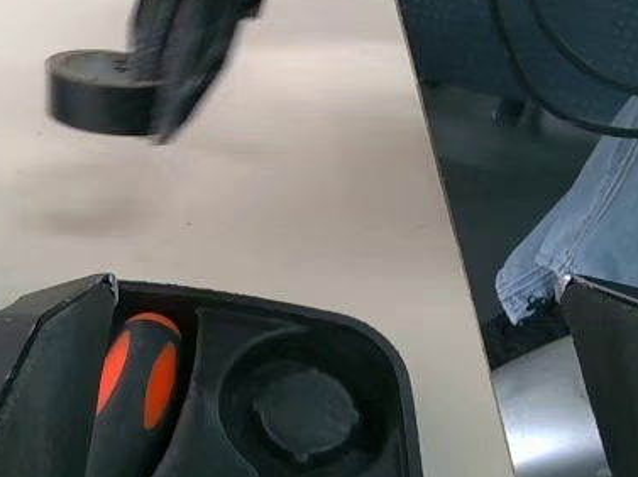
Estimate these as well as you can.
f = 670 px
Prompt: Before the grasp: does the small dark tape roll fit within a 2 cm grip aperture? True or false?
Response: False.

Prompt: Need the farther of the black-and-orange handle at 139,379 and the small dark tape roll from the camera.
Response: small dark tape roll

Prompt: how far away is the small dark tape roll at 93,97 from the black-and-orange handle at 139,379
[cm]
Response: 10.9

